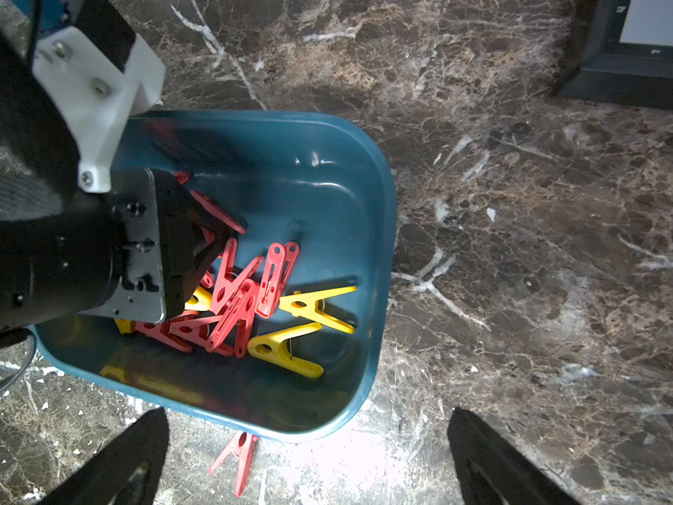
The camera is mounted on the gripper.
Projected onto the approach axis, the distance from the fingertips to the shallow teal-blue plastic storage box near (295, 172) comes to 15.6 cm.
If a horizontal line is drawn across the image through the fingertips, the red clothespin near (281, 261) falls above it.
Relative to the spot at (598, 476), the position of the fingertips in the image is higher.
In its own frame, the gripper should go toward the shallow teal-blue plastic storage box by 1.0 cm to the left and 4.7 cm up.
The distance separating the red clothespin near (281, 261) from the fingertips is 11.7 cm.
